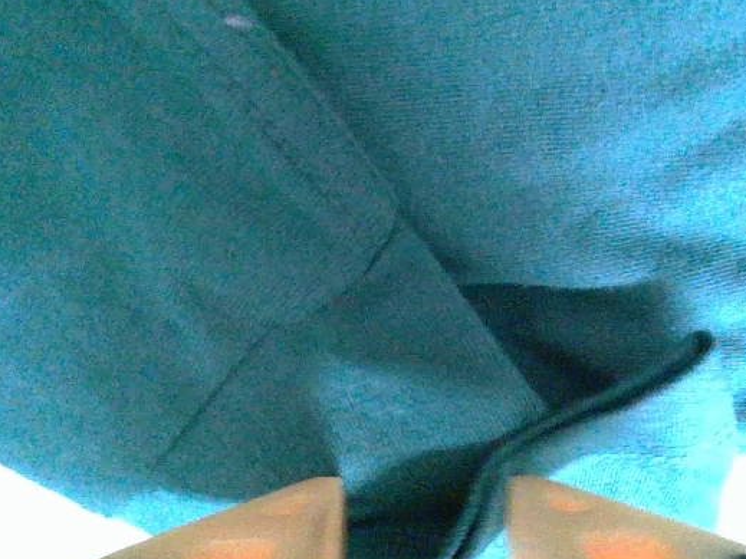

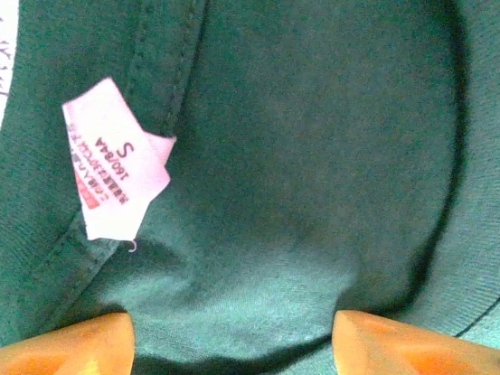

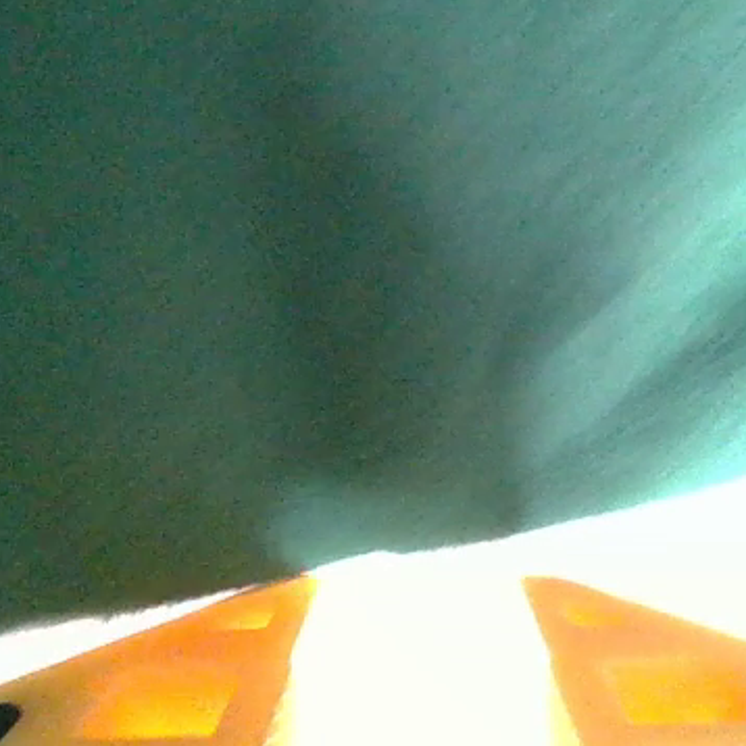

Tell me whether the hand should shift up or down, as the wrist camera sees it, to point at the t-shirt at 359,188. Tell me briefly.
Needs to go up.
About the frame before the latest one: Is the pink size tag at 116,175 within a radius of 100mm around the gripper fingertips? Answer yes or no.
Yes
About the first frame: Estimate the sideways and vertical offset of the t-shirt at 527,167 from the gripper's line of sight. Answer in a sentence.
Move 14mm right and 53mm up to align with the t-shirt at 527,167.
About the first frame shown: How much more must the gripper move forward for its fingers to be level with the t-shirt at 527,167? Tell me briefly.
Close to 13mm.
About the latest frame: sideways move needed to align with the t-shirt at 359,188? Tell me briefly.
Around 6mm left.
